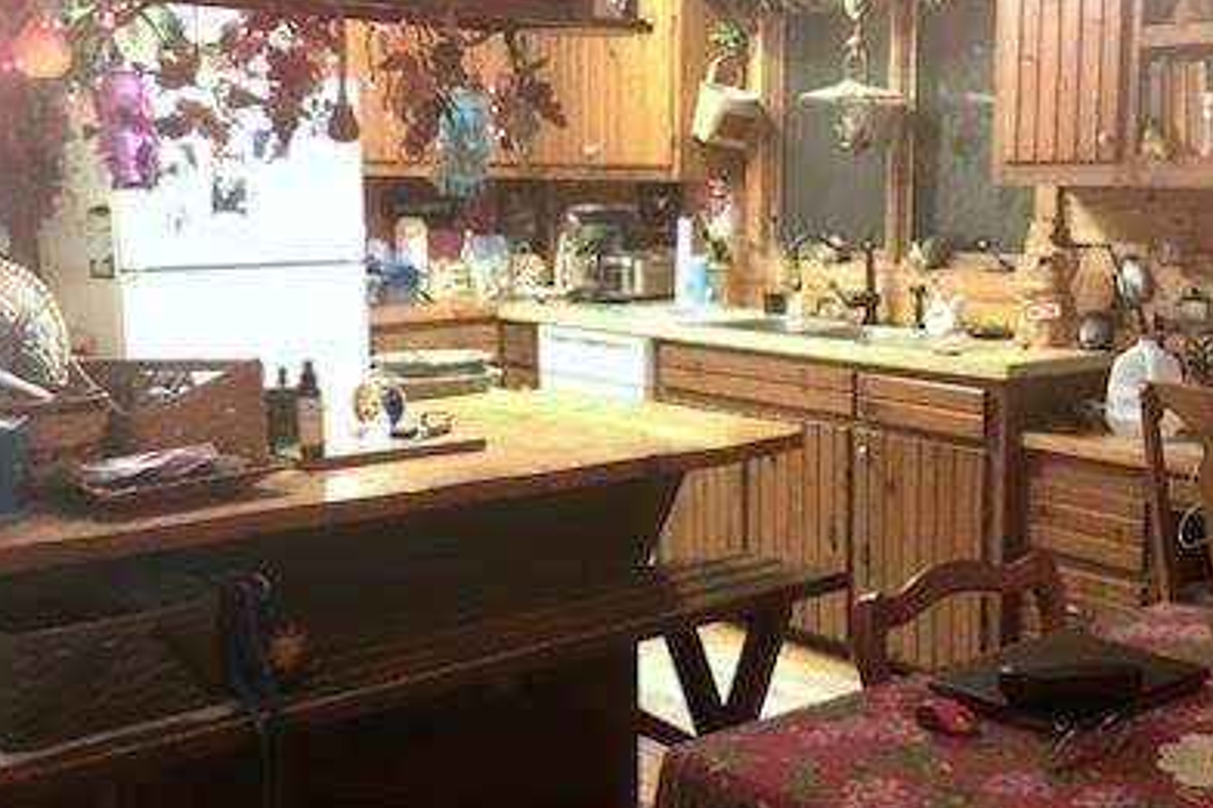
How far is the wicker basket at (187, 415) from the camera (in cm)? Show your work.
Edge pixels: (83, 371), (263, 372)
Real span ≈ 29.8 cm
Apparent span = √((263 − 83)² + (372 − 371)²) = 180 px
Focal length ≈ 1650 px
Depth = focal length × real span ÷ apparent span = 1650 × 29.8 ÷ 180 = 273.2 cm
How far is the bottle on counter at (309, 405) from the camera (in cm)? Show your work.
Edge pixels: (307, 360), (311, 461)
Real span ≈ 17.5 cm
Apparent span = √((311 − 307)² + (461 − 360)²) = 101 px
Depth = focal length × real span ÷ apparent span = 1650 × 17.5 ÷ 101 = 285.9 cm
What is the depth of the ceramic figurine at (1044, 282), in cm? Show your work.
Edge pixels: (1045, 218), (1049, 347)
Real span ≈ 36.7 cm
Apparent span = √((1049 − 1045)² + (347 − 218)²) = 129 px
Depth = focal length × real span ÷ apparent span = 1650 × 36.7 ÷ 129 = 469.4 cm
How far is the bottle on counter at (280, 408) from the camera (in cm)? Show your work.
Edge pixels: (280, 366), (283, 449)
Real span ≈ 14.4 cm
Apparent span = √((283 − 280)² + (449 − 366)²) = 83 px
Depth = focal length × real span ÷ apparent span = 1650 × 14.4 ÷ 83 = 286.3 cm
